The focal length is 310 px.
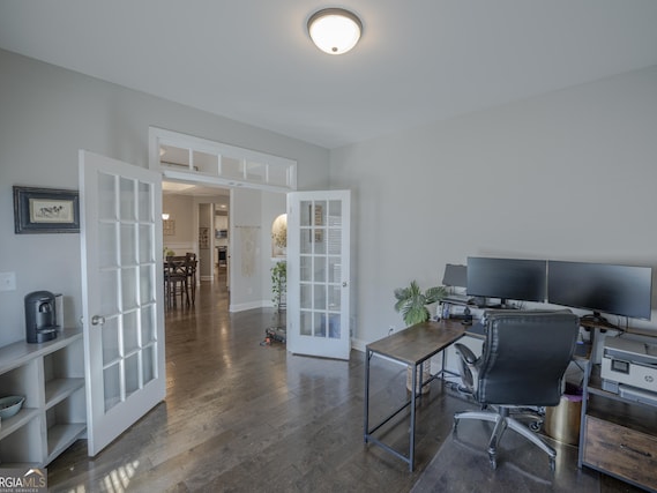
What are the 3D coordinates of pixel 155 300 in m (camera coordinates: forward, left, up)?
(2.86, 1.56, -0.49)

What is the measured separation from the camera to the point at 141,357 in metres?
2.71

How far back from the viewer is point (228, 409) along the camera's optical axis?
2816 mm

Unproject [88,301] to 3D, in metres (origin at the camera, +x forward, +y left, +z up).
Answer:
(2.18, 1.63, -0.38)

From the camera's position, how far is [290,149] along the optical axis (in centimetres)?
405

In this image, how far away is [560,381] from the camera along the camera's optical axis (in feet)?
6.80

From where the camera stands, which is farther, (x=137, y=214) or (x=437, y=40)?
(x=137, y=214)

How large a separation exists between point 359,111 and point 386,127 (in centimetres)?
60

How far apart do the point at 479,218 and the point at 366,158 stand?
170 cm

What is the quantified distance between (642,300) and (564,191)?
102 cm

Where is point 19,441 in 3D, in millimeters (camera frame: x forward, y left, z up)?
(2116, 2020, -1276)

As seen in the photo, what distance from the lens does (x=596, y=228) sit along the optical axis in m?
2.42

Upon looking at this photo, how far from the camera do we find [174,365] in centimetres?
376

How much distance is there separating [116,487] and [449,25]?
349 centimetres

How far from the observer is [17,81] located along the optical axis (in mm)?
2246

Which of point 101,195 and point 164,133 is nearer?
point 101,195

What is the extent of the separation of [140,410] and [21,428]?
72 centimetres

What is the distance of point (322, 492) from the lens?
1.89 meters

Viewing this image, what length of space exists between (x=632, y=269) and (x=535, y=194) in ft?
3.11

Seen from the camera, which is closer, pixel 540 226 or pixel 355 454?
pixel 355 454

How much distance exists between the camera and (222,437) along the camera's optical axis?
2.43 m
